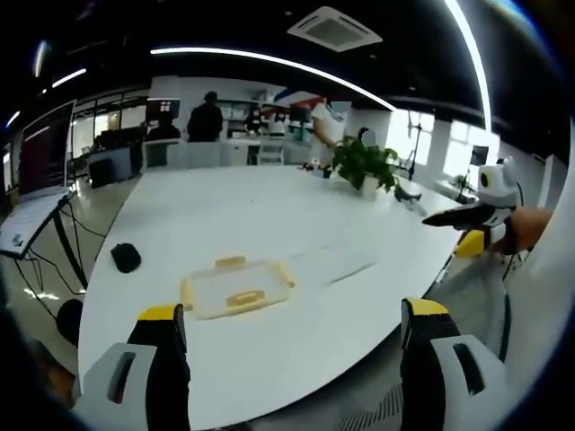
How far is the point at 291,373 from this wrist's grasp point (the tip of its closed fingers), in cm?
16.7

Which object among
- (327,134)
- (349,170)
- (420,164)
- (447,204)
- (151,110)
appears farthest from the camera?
(420,164)

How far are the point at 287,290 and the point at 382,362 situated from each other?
0.213 m

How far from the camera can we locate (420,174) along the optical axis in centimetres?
453.9

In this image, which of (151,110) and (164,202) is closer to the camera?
(164,202)

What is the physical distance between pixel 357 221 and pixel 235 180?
23.54 inches

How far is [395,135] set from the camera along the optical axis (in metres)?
4.781

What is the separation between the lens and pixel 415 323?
0.068 metres

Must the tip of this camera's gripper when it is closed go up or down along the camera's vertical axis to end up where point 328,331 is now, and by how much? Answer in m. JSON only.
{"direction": "down", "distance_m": 0.130}

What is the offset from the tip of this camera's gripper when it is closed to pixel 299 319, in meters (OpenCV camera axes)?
(0.014, 0.115, 0.150)

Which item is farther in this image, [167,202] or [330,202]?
[330,202]

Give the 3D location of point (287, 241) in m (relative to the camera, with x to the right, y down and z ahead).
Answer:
(-0.013, 0.065, 0.472)

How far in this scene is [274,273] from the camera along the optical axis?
0.363 metres

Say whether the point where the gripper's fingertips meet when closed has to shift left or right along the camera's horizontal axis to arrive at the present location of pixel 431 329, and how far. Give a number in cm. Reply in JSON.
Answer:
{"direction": "right", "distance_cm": 6.9}

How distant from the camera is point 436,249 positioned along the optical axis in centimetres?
52.0

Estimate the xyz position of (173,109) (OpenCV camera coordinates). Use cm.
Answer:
(-185.7, -167.7, 221.9)

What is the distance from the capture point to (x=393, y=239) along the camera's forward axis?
552 millimetres

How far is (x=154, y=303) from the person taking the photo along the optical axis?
23.5 centimetres

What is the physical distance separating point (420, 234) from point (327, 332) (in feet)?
1.874

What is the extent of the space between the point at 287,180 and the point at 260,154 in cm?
225.5

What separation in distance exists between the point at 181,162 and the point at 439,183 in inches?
162.45

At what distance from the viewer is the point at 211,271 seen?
0.338m

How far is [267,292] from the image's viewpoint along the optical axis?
0.316 m

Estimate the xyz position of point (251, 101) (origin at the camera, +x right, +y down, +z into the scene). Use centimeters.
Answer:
(-112.2, -311.4, 446.2)

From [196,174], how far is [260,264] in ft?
2.516

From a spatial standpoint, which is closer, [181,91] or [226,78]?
[181,91]

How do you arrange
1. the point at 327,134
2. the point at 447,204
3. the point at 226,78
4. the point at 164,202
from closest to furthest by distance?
the point at 164,202, the point at 447,204, the point at 327,134, the point at 226,78
